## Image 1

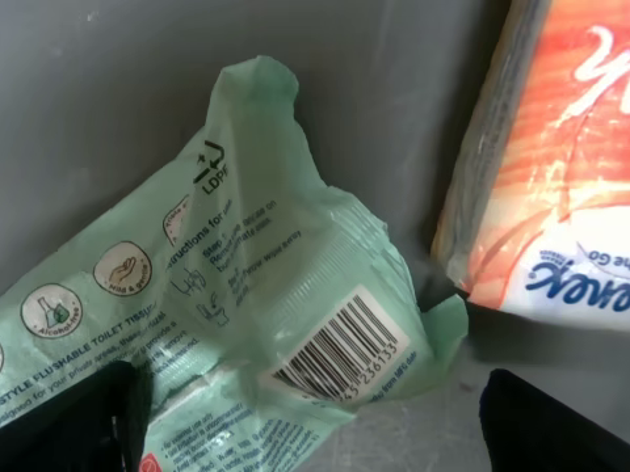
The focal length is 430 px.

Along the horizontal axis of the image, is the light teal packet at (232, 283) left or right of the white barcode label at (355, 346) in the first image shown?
left
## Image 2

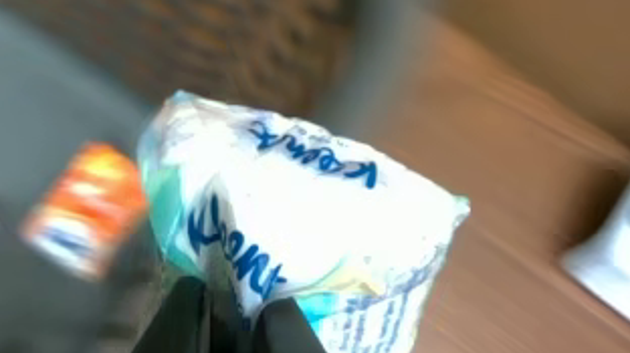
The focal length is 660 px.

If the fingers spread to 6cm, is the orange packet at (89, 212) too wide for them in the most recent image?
yes
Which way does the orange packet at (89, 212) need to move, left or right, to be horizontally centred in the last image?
right
